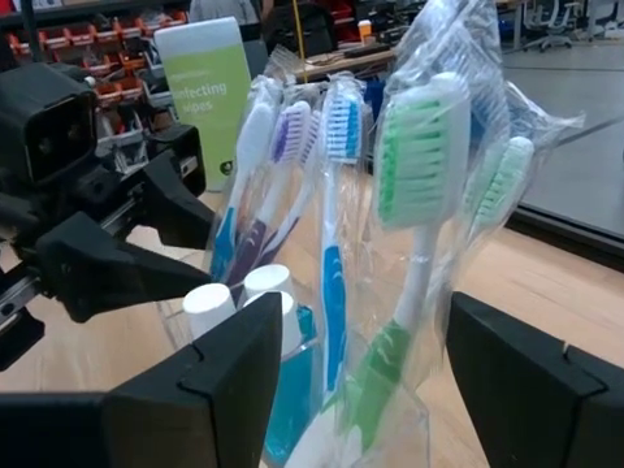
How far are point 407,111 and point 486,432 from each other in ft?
0.222

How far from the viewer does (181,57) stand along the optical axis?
1.686 feet

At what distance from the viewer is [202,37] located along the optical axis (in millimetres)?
506

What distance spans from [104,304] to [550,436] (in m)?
0.222

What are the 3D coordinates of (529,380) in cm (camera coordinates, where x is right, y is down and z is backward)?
(3.6, 2.4, -6.8)

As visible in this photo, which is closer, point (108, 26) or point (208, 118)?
point (208, 118)

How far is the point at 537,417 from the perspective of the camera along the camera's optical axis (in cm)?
6.6

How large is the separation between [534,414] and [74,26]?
226.7 centimetres

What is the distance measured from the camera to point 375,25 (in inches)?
118.32

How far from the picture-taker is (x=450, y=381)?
248 mm

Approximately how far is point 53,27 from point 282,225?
2.114 m

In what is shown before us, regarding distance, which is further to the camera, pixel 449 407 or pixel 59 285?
pixel 449 407

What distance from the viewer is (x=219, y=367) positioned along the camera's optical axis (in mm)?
66

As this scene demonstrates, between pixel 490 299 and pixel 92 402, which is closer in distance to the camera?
pixel 92 402

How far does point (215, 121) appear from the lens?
1.793ft

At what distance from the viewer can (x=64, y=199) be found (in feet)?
0.763

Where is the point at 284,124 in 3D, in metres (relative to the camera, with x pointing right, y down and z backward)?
(-0.012, -0.049, -0.187)

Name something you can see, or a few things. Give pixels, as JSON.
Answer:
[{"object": "cup", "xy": [410, 427]}]
